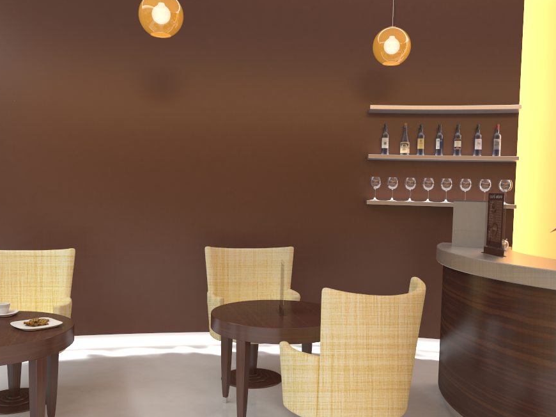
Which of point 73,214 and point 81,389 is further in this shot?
point 73,214

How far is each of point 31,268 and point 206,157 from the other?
191cm

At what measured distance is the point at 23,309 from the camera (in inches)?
162

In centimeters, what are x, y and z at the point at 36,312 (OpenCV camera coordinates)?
(-148, 64, 349)

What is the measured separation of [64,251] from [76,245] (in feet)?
3.64

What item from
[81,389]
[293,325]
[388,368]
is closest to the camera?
[388,368]

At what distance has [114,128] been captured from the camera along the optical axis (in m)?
5.20

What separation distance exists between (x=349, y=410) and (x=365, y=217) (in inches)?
117

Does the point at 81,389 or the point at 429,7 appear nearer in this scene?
the point at 81,389

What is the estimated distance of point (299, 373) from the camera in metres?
2.75

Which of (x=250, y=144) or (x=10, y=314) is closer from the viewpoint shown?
(x=10, y=314)

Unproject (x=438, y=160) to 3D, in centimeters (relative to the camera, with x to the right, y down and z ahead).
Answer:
(151, -45, 530)

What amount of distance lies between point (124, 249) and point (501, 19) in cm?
405

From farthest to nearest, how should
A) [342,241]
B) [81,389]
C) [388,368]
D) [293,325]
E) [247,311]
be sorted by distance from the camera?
[342,241], [81,389], [247,311], [293,325], [388,368]

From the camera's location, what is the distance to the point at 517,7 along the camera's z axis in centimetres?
513

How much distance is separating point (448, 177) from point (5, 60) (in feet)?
13.4

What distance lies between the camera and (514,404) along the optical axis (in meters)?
3.09

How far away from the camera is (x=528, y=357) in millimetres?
3020

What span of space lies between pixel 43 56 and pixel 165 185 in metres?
1.52

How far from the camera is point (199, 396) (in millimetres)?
3981

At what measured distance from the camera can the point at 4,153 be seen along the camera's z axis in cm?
496

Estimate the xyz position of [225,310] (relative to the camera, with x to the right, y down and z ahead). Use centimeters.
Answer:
(-34, 66, 368)

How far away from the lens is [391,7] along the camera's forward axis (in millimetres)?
5385
